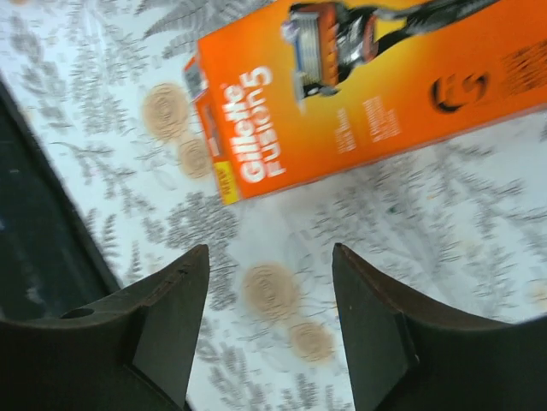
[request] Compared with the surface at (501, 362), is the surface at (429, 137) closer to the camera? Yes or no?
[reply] No.
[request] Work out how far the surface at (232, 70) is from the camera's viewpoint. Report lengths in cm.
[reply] 19.6
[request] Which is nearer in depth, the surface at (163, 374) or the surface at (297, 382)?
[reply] surface at (163, 374)
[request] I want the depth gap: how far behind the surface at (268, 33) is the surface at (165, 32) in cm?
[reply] 4.6
